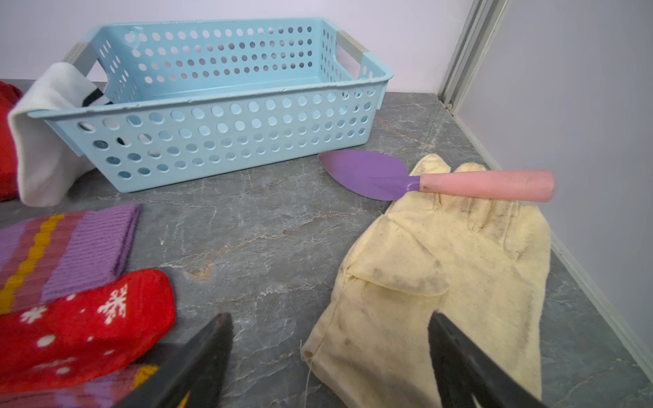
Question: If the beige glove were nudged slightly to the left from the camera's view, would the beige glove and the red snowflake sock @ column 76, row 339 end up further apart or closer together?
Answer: closer together

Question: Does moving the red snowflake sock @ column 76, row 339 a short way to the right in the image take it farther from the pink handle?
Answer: no

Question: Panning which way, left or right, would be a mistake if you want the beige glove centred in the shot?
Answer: left

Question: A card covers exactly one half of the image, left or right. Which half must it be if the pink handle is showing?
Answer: left

